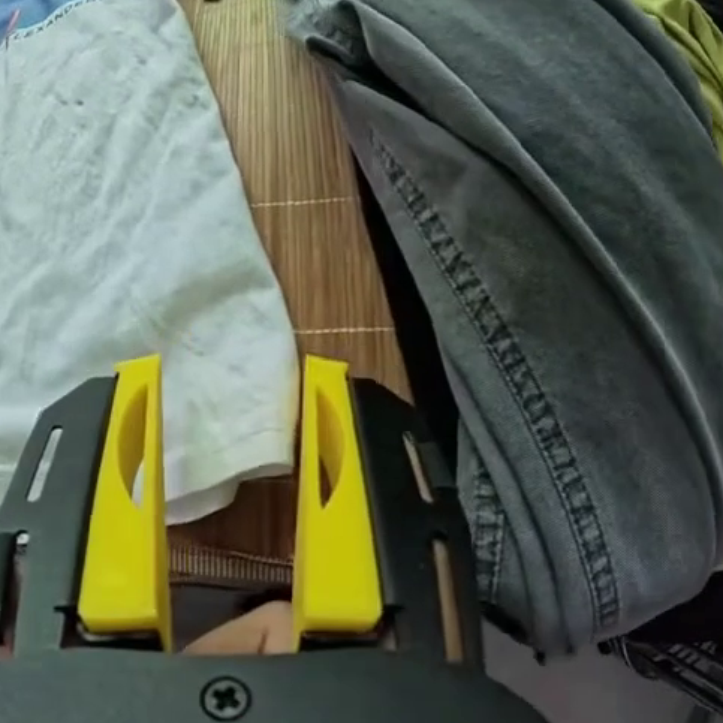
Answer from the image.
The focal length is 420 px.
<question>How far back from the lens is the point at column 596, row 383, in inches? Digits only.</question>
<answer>6.7</answer>
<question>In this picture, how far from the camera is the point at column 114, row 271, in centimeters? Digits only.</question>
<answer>20.0</answer>
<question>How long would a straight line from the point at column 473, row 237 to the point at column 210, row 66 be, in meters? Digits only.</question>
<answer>0.221</answer>
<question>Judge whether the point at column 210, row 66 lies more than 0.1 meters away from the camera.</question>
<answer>yes</answer>
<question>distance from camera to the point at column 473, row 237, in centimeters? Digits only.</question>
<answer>18.2</answer>
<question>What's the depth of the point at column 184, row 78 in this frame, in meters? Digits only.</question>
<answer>0.232</answer>
